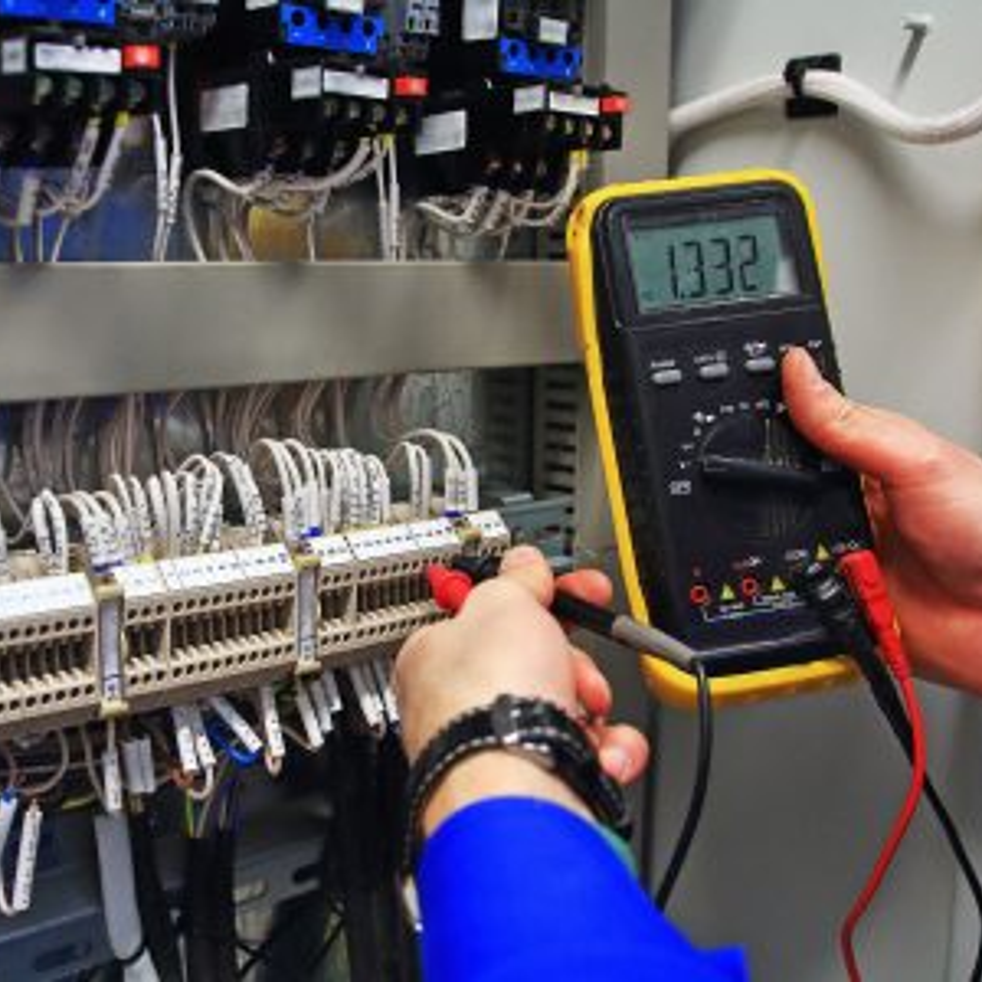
the digital multimeter at pixel <711, 420> depth value: 68 centimeters
point <476, 103> range from camera: 72 centimeters
point <649, 450> distance to camera: 67 centimeters
